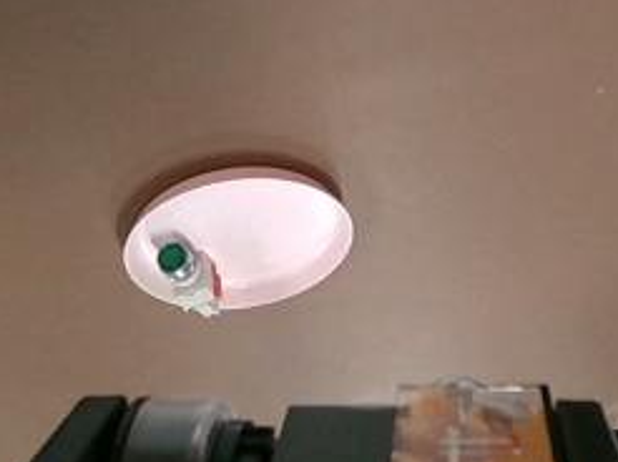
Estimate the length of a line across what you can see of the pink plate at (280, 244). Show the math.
Real size ~ 18.2 cm
Edges: (126, 239), (350, 239)
Size in the image = 350 - 126 = 224 px
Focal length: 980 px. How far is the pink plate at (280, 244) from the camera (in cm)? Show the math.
Distance = focal length * real size / size in the image = 980 * 18.2 / 224 = 79.6 cm
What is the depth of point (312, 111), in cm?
71.2
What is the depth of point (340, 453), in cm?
13.9
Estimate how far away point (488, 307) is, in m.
1.002
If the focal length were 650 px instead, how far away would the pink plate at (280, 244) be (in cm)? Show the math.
Distance = focal length * real size / size in the image = 650 * 18.2 / 224 = 52.8 cm
